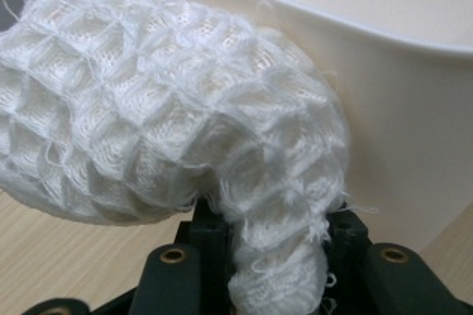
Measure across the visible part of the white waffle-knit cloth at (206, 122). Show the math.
Physical span: about 6.3 cm
Opposite edges: (131, 224), (275, 31)
Apparent span = sqrt((275 - 131)^2 + (224 - 31)^2) = 241 px
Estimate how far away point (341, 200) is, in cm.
8.5
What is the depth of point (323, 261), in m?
0.080
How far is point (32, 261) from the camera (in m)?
0.225
